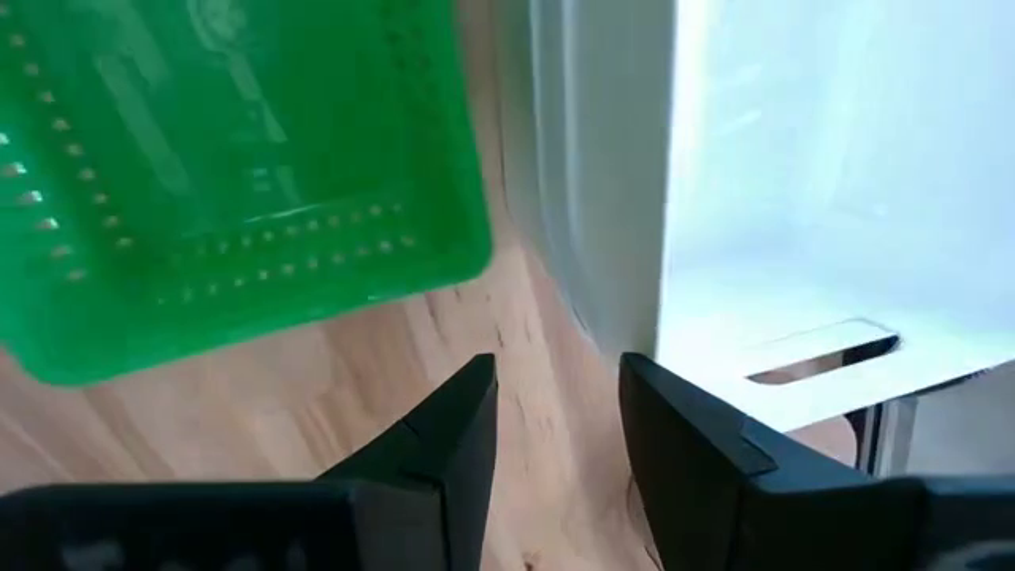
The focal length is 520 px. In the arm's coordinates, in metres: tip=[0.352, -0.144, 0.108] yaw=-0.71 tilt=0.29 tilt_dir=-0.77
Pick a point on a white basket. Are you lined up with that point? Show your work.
White basket: at (763, 176)
Spot straight below the gripper: (460, 234)
Offset right in the picture ≈ 0.140 m
Offset up in the picture ≈ 0.019 m
Picture right, in the arm's axes = (cos(yaw), sin(yaw)) = (cos(-0.71), sin(-0.71)) = (0.758, -0.652)
Picture up, in the arm's axes = (-sin(yaw), cos(yaw)) = (0.652, 0.758)
Move = offset right · picture right + offset up · picture up = 0.140 · (0.758, -0.652) + 0.019 · (0.652, 0.758) = (0.119, -0.077) m
Target = tip + move = (0.352, -0.144) + (0.119, -0.077) = (0.471, -0.221) m
Distance to move = √(0.119² + (-0.077)²) = 0.142 m
Lined up (within 0.02 m)? 0.142 ≥ 0.02, so no
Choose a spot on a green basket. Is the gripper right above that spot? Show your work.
Green basket: at (241, 183)
Spot straight below the gripper: (460, 234)
Offset right in the picture ≈ -0.077 m
Offset up in the picture ≈ 0.026 m
Picture right, in the arm's axes = (cos(yaw), sin(yaw)) = (cos(-0.71), sin(-0.71)) = (0.758, -0.652)
Picture up, in the arm's axes = (-sin(yaw), cos(yaw)) = (0.652, 0.758)
Move = offset right · picture right + offset up · picture up = -0.077 · (0.758, -0.652) + 0.026 · (0.652, 0.758) = (-0.041, 0.070) m
Target = tip + move = (0.352, -0.144) + (-0.041, 0.070) = (0.311, -0.074) m
Distance to move = √((-0.041)² + 0.070²) = 0.081 m
Lined up (within 0.02 m)? 0.081 ≥ 0.02, so no
